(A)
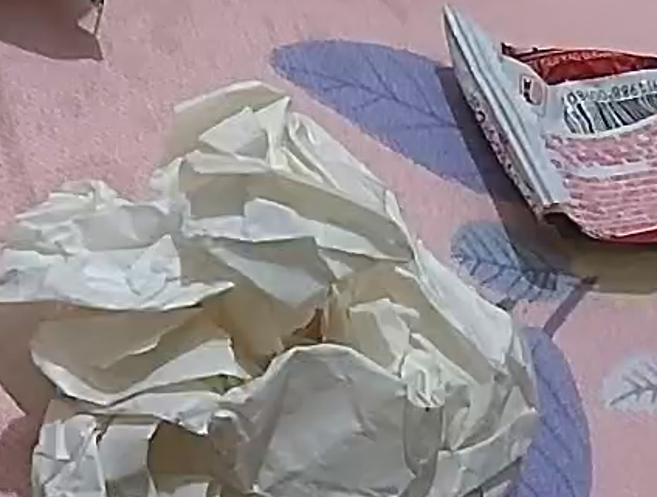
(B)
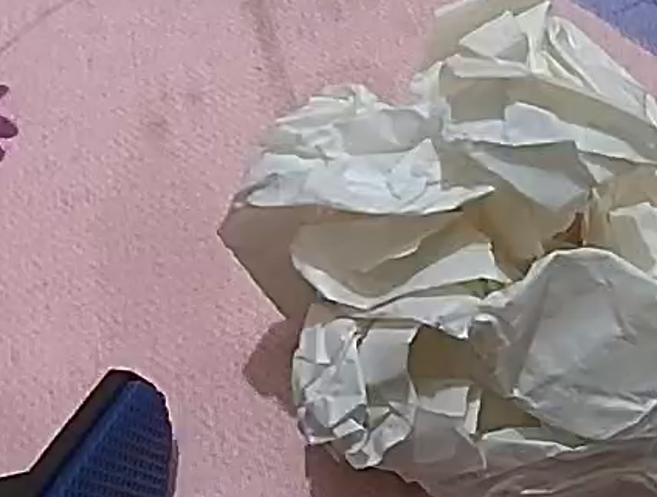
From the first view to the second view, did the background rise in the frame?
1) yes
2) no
1) yes
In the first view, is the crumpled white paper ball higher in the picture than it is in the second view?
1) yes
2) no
2) no
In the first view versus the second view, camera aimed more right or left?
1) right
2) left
1) right
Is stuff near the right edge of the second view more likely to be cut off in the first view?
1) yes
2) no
2) no
